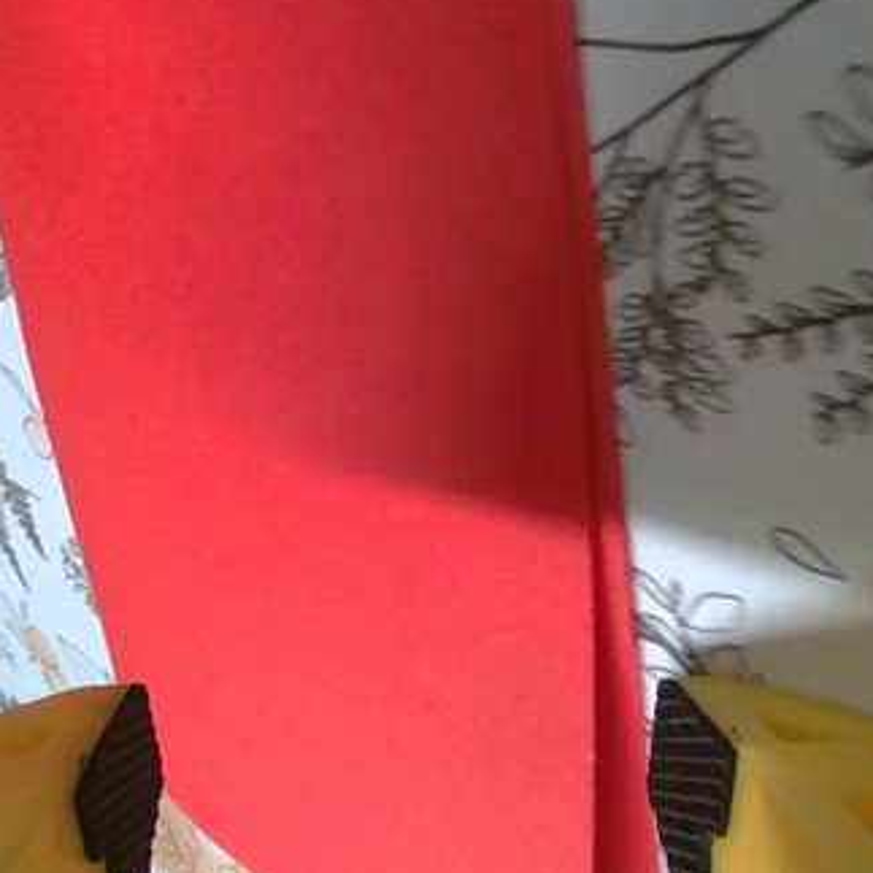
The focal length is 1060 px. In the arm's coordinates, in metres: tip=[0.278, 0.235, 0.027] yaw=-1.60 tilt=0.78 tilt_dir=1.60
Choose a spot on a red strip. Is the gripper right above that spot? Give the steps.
Red strip: at (309, 220)
Where the gripper would land: (525, 630)
Error right in the picture ~ -0.028 m
Error up in the picture ~ 0.036 m
Picture right, in the arm's axes = (cos(yaw), sin(yaw)) = (cos(-1.60), sin(-1.60)) = (-0.029, -1.000)
Picture up, in the arm's axes = (-sin(yaw), cos(yaw)) = (1.000, -0.029)
Move = error right * picture right + error up * picture up = -0.028 * (-0.029, -1.000) + 0.036 * (1.000, -0.029) = (0.037, 0.027) m
New position = tip + move = (0.278, 0.235) + (0.037, 0.027) = (0.315, 0.262) m
Distance to move = sqrt(0.037**2 + 0.027**2) = 0.046 m
Lined up (within 0.02 m)? 0.046 >= 0.02, so no
